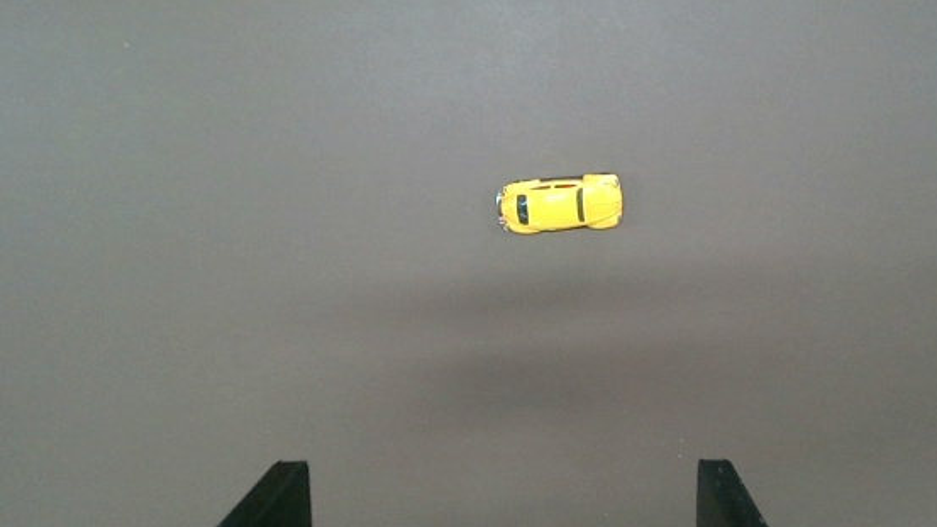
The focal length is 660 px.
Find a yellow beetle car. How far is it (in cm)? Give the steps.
Position in the image: (559, 204)
Endpoints: (499, 209), (622, 200)
Size in pixels = √((622 − 499)² + (209 − 200)²) = 123 px
Real size ≈ 10.7 cm
Distance = focal length × real size ÷ size in pixels = 660 × 10.7 ÷ 123 = 57.4 cm
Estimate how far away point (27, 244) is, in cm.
59.4
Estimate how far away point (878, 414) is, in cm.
62.1
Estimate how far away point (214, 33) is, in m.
0.570
